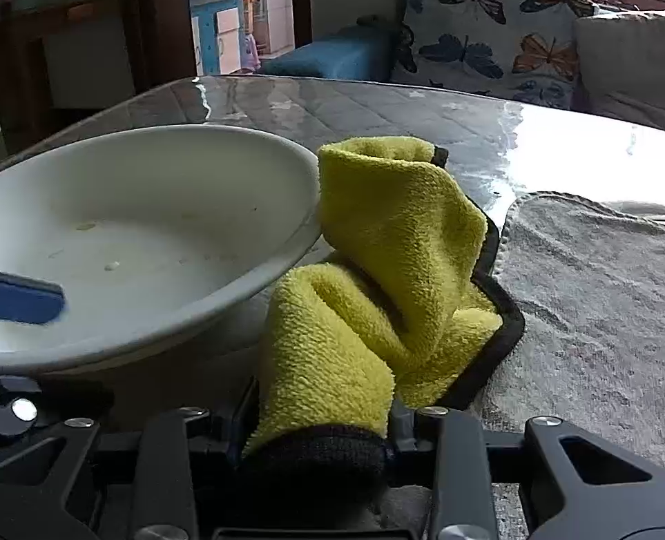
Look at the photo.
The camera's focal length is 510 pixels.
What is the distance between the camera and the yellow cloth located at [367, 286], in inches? That's 5.7 in.
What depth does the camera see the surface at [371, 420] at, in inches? Somewhere near 3.9 in.
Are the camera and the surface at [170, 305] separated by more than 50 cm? No
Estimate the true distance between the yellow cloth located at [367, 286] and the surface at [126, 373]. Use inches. The distance is about 4.4 in.
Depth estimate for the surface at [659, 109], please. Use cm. It's about 130.4 cm away.
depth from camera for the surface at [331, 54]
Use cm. I'd estimate 128.5 cm.
